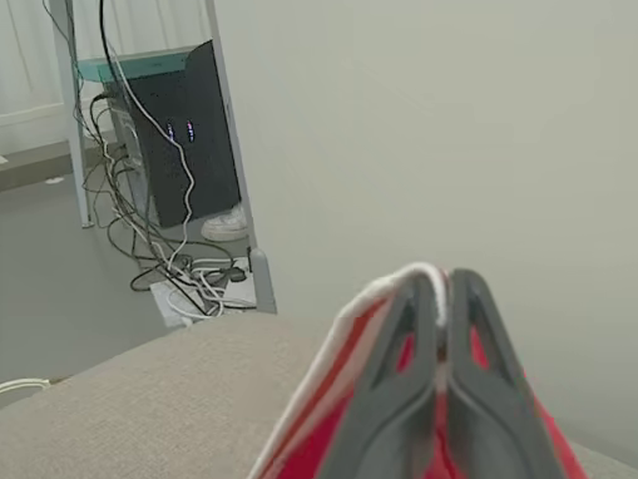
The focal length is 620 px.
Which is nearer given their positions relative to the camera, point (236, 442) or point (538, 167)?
point (236, 442)

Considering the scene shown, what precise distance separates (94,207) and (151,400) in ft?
4.540

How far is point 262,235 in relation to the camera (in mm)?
1135

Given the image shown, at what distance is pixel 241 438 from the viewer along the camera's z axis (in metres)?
0.511

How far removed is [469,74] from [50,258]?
134.0cm

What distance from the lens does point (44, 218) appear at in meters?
1.924

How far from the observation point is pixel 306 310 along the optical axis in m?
1.119

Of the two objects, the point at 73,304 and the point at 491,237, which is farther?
the point at 73,304

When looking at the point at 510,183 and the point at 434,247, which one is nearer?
the point at 510,183

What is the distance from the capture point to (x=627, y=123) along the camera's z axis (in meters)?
0.566

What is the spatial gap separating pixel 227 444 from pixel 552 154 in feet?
1.401

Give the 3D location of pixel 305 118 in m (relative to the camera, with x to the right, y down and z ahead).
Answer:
(-0.020, -0.183, 0.942)

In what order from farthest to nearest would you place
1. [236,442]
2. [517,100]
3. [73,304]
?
[73,304]
[517,100]
[236,442]

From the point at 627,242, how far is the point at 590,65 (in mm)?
189

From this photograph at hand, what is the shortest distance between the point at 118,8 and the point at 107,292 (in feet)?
3.401

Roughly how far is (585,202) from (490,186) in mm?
124

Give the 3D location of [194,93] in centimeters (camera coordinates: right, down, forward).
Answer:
(-28.0, -33.7, 147.0)

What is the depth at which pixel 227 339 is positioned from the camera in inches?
26.27

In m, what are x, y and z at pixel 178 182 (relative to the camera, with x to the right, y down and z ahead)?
(-0.330, -0.141, 1.567)

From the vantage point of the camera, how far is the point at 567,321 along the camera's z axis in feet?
2.316

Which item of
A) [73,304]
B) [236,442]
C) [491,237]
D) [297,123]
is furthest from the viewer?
[73,304]

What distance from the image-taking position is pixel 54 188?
6.830 ft

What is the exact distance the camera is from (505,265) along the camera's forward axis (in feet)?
2.450
